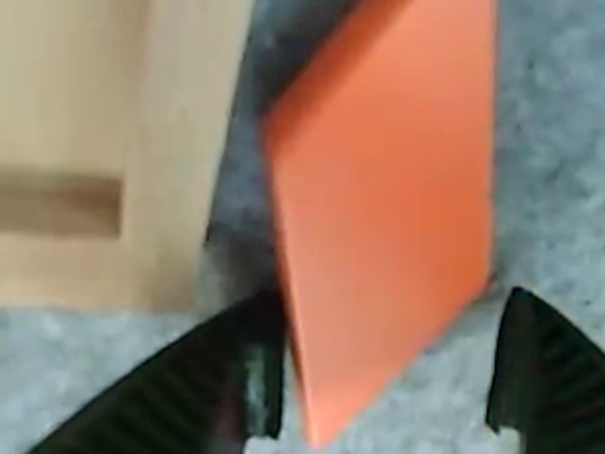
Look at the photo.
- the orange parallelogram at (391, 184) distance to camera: 10 cm
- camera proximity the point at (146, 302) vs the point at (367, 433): the point at (146, 302)
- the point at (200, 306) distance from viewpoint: 12 cm
